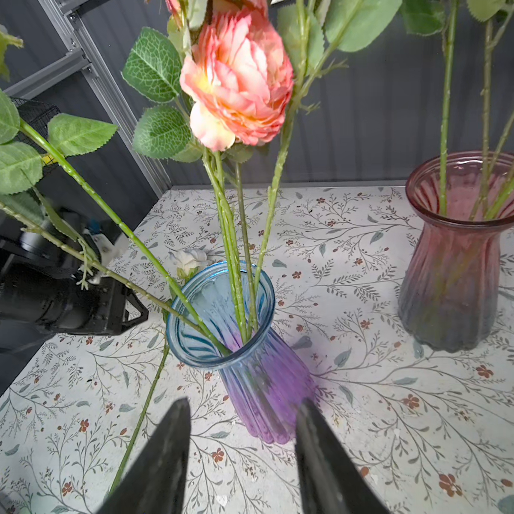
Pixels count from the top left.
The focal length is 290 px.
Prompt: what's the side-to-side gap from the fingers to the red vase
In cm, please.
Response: 21.7 cm to the right.

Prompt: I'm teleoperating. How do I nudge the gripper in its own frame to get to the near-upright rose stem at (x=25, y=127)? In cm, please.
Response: 15.1 cm to the left, 6.9 cm up and 15.8 cm forward.

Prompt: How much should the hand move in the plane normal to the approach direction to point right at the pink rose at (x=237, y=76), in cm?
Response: 0.1 cm to the left and 9.6 cm up.

